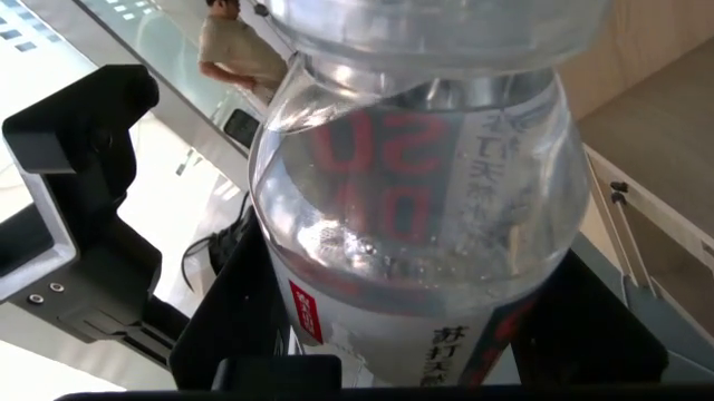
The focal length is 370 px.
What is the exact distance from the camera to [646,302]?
40.58 inches

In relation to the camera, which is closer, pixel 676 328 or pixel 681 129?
pixel 681 129

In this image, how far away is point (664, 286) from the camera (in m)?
0.989

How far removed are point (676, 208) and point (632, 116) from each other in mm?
257

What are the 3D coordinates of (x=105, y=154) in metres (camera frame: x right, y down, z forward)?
(-0.126, -0.022, 0.182)

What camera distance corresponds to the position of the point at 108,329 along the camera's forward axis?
25.8 cm

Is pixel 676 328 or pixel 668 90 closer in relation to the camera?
pixel 668 90

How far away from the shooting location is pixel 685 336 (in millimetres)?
924

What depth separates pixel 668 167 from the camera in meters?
0.617

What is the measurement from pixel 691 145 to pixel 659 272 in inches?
20.77

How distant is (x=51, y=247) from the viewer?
0.679 feet

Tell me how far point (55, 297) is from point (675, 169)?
0.827 metres

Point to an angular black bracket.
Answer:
[77, 212]

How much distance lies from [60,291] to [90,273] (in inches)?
0.93

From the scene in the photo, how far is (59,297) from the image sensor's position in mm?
230

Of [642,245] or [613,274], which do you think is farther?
[613,274]

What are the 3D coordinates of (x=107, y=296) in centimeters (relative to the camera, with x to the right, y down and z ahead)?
(-16.3, 6.5, 23.9)

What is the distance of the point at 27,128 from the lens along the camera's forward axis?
0.153m
